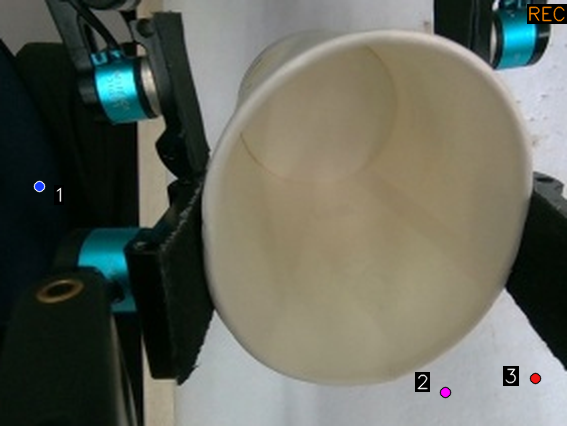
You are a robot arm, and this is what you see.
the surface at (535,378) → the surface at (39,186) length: 30.2 centimetres.
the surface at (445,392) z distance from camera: 18.3 centimetres.
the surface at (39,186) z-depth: 29.4 centimetres.
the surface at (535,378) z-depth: 18.3 centimetres.
